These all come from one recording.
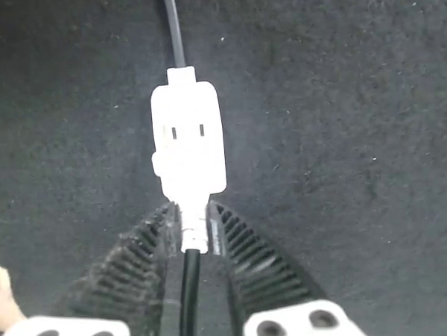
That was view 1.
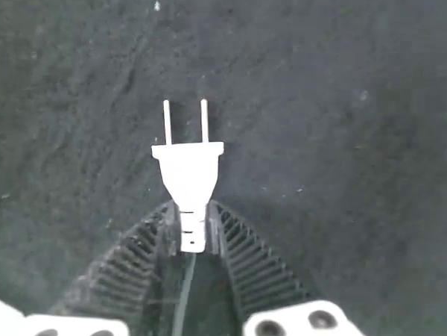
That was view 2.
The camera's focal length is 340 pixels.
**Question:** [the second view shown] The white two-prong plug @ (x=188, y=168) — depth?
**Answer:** Somewhere near 0.118 meters.

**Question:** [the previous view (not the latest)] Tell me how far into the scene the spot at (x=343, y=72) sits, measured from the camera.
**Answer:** Looks like 0.156 meters.

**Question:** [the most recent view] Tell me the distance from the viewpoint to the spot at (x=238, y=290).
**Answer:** The spot at (x=238, y=290) sits about 0.087 meters away.

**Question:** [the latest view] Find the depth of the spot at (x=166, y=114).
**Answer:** Maybe 0.119 meters.

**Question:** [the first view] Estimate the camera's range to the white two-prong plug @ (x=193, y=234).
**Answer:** About 0.122 meters.

